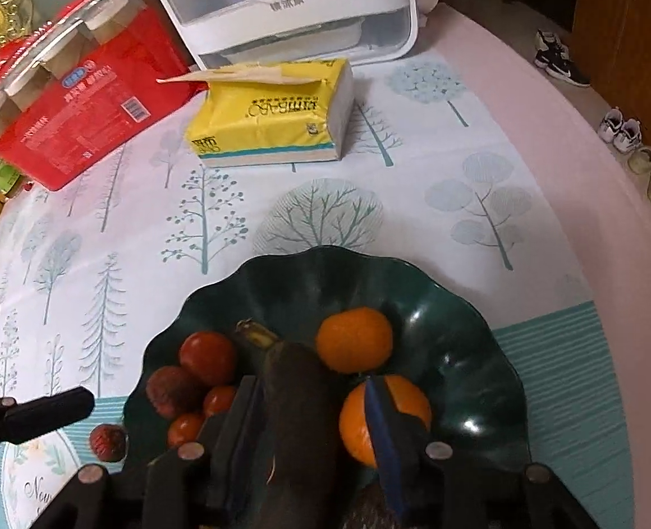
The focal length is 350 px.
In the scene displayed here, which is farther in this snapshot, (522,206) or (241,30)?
(241,30)

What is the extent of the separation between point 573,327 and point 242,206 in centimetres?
26.1

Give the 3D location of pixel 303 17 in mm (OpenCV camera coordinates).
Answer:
(-19, -241, 269)

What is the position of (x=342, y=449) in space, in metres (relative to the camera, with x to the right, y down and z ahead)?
(0.009, 0.088, 0.148)

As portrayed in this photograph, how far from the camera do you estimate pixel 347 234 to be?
0.781 ft

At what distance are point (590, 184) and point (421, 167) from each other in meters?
0.148

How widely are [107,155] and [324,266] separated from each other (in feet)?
1.290

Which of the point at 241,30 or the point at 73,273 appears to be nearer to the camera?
the point at 241,30

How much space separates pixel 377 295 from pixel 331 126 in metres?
0.135

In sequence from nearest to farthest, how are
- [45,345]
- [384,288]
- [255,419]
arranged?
[255,419] < [384,288] < [45,345]

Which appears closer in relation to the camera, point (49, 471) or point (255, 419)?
point (255, 419)

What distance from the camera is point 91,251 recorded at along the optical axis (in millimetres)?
306

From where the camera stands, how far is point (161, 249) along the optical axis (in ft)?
0.906

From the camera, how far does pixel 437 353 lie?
0.172 metres

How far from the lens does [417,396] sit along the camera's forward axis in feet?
0.480

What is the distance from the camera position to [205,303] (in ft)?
0.685

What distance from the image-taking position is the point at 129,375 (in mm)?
226

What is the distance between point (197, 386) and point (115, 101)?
36.5cm

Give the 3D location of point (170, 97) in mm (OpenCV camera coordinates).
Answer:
(-196, -221, 374)

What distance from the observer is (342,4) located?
25.8cm

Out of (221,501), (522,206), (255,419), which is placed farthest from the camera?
(522,206)

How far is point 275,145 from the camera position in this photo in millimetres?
266

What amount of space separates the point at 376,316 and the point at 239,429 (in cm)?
10.1
